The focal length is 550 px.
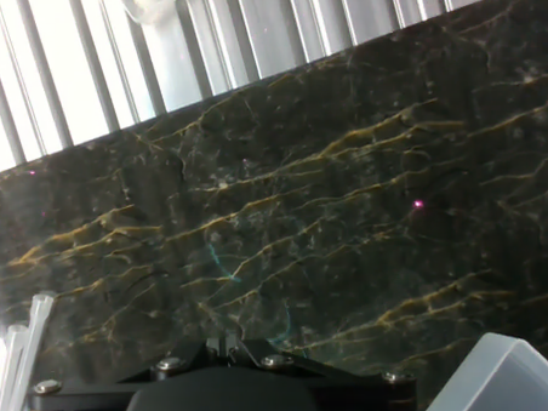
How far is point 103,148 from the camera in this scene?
435mm

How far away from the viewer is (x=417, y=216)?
0.461 metres

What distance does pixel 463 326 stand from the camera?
473 mm

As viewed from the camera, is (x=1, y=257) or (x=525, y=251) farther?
(x=525, y=251)

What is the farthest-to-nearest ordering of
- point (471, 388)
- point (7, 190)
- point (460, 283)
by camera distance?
point (460, 283) > point (7, 190) > point (471, 388)

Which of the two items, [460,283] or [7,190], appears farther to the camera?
[460,283]

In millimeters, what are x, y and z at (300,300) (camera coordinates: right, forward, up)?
(21, 460, -79)

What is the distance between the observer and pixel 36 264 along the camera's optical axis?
1.438ft

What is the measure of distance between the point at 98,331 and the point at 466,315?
0.305m

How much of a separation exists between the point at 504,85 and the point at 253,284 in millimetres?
259

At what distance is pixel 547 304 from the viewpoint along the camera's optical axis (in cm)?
47.7

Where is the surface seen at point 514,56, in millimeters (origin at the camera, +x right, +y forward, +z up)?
(192, 454, 119)

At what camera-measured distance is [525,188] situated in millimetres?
466

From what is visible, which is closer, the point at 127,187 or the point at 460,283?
the point at 127,187

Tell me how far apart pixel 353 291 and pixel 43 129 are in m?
0.287

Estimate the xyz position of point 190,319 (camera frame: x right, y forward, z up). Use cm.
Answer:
(-6.9, 45.4, -9.5)

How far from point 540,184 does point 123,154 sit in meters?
0.341

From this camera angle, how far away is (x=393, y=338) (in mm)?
469

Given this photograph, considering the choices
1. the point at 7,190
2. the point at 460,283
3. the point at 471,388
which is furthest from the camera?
the point at 460,283

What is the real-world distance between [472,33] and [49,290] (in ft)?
1.314

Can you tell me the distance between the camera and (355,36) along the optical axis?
444 millimetres

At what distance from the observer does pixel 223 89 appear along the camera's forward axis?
44.0cm

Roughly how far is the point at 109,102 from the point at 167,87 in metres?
0.049
